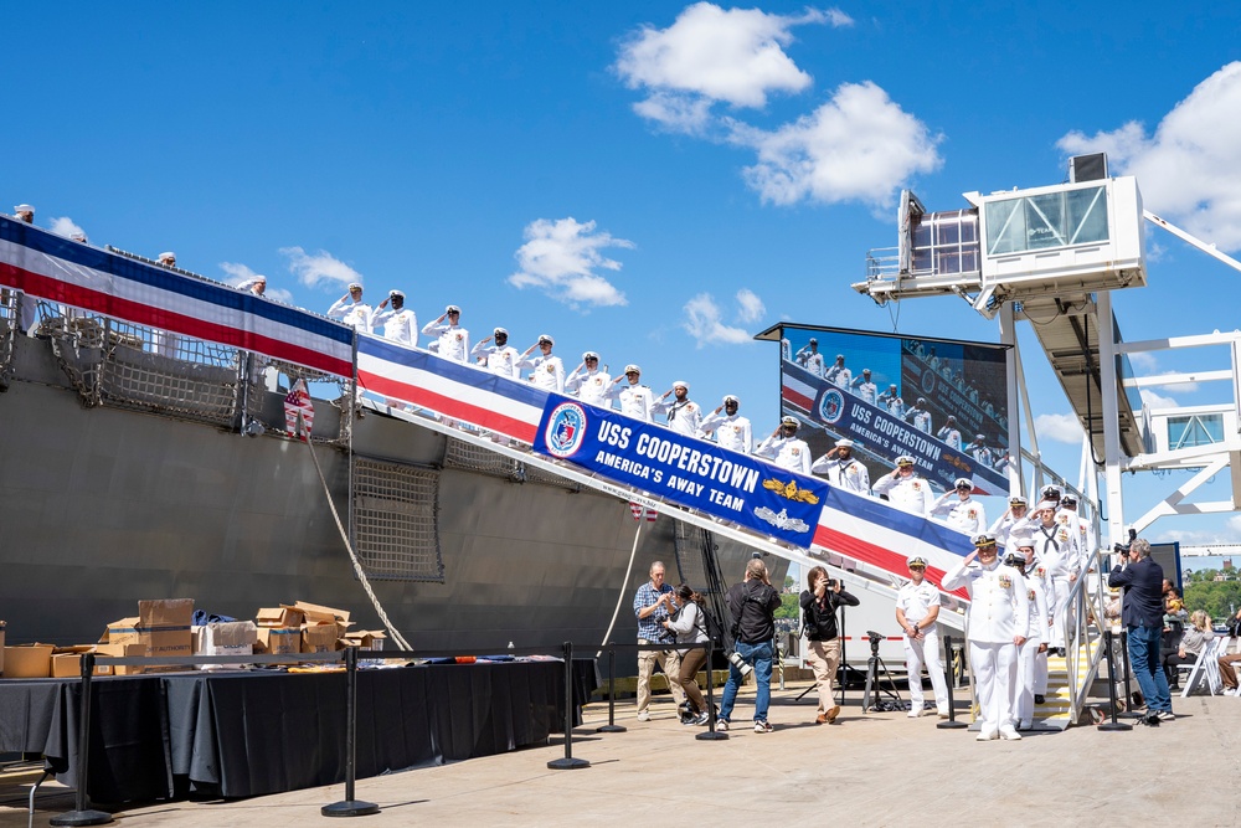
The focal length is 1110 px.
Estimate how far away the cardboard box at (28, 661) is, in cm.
814.8
